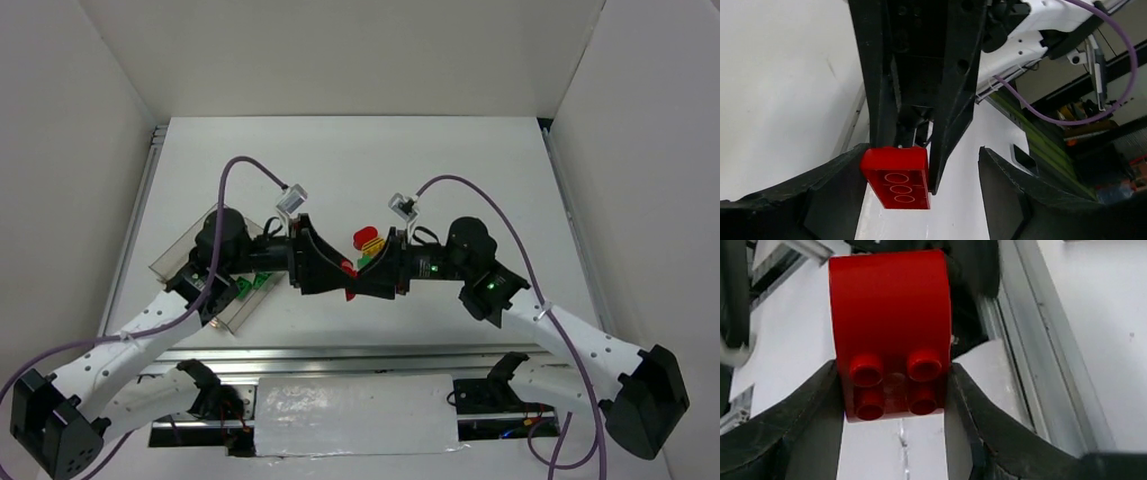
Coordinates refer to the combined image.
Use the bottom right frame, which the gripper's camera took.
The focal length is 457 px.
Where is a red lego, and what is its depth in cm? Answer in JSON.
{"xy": [888, 329], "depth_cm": 12.1}
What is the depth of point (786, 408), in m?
0.100
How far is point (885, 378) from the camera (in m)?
0.130
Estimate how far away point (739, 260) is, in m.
0.131
